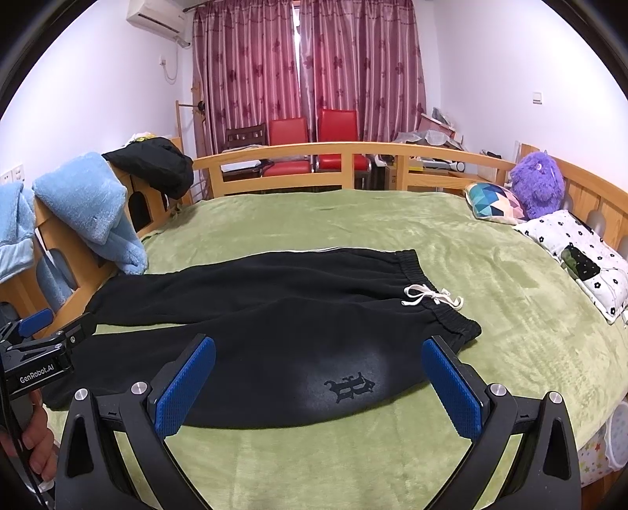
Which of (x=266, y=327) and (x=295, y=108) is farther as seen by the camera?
(x=295, y=108)

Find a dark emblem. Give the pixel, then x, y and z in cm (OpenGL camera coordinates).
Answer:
(349,386), at (4.5, -18.0, -33.8)

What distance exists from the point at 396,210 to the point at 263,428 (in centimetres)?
88.9

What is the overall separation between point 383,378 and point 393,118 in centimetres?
249.4

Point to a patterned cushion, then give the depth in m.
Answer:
(494, 202), 0.874 m

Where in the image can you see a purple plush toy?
[538,184]

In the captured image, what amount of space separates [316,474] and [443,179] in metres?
1.299

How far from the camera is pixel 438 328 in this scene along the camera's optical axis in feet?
1.356

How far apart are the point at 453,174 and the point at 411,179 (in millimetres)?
611

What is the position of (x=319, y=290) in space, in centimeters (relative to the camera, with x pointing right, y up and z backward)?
(0.0, -4.9, -52.3)

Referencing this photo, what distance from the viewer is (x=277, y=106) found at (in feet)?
6.417

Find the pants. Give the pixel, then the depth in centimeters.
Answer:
(274,321), 41.6 centimeters

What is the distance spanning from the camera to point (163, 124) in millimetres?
1536

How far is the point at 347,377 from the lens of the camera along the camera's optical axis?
358 mm

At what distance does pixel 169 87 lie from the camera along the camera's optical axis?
1.530 meters

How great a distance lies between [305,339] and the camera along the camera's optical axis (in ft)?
1.342

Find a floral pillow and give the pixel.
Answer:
(580,255)

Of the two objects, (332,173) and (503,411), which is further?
(332,173)

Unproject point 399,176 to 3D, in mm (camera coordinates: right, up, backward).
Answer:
(390, 444, -1085)

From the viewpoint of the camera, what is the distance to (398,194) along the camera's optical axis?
106.5cm

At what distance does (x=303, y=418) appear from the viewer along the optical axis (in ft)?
0.975
